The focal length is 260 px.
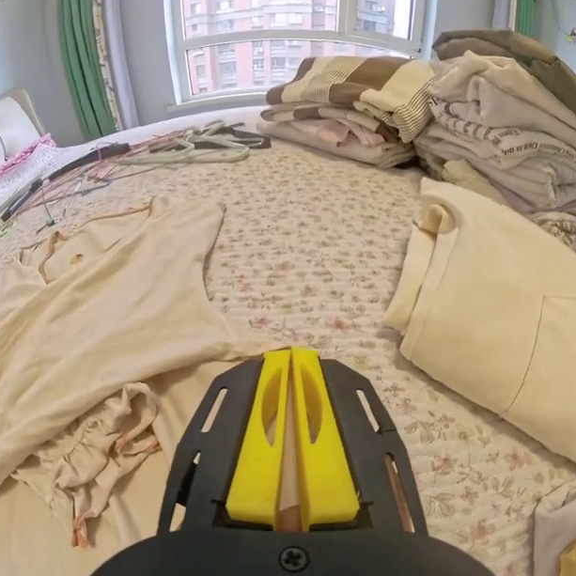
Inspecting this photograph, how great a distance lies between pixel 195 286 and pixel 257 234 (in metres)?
0.11

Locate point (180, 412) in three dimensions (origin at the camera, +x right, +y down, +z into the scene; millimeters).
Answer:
(-77, 84, 162)

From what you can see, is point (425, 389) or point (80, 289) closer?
point (425, 389)

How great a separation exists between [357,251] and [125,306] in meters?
0.26

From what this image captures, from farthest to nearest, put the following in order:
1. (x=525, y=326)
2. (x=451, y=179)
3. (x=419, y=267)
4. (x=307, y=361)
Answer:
(x=451, y=179) → (x=419, y=267) → (x=525, y=326) → (x=307, y=361)

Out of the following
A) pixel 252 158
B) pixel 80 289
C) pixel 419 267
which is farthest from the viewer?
pixel 252 158

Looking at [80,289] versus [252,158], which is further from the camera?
[252,158]

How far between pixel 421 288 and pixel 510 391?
0.323ft

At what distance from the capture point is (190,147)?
0.57 meters

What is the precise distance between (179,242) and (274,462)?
31.7 cm

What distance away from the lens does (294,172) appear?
493 millimetres

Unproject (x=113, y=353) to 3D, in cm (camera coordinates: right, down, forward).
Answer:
(-15.9, 5.1, 20.4)

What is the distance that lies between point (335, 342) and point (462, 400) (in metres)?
0.11

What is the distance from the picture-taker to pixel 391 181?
464 millimetres

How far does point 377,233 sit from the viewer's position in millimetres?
332

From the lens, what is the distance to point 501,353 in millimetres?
140

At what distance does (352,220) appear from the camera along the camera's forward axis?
35.8 cm

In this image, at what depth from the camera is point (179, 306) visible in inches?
9.59

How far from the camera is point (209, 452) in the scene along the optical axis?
63 millimetres

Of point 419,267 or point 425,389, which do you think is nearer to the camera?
point 425,389

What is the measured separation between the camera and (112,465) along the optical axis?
120 mm

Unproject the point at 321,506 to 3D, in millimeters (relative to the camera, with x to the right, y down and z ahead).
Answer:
(8, 52, 49)

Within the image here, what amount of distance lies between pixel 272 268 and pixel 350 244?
10.1 cm
